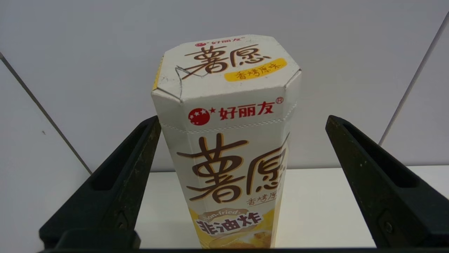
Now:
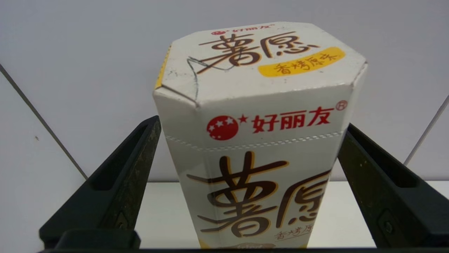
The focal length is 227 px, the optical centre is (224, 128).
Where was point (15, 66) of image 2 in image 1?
[21, 67]
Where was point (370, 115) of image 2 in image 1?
[346, 100]
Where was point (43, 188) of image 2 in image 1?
[51, 179]
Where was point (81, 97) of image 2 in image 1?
[83, 93]
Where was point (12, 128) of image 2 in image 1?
[20, 123]
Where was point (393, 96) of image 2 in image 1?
[364, 82]
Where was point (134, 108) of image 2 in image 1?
[132, 102]
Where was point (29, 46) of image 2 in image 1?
[34, 47]
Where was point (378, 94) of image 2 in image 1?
[351, 81]
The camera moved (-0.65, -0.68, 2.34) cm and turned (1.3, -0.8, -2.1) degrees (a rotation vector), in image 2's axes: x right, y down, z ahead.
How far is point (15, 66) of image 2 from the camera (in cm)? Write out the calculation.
In image 1: (21, 67)
Lens distortion: small
Corrected for the turn = (21, 67) rotated by (-1.3, 0.8, 2.1) degrees = (30, 66)
Disparity in x = 30 - 15 = 15 px
Pixels from centre = 30 - 224 = -194 px
Depth = (focal length * move right - pixels from centre * move ahead) / disparity = (227 * (-0.65) - (-194) * 2.34) / 15 = (-147.55 - (-453.96)) / 15 = 306.41 / 15 = 20.4 cm
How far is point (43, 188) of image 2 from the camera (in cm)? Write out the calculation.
In image 1: (51, 179)
Lens distortion: small
Corrected for the turn = (51, 179) rotated by (-1.3, 0.8, 2.1) degrees = (53, 178)
Disparity in x = 53 - 43 = 10 px
Pixels from centre = 53 - 224 = -171 px
Depth = (focal length * move right - pixels from centre * move ahead) / disparity = (227 * (-0.65) - (-171) * 2.34) / 10 = (-147.55 - (-400.14)) / 10 = 252.59 / 10 = 25.3 cm
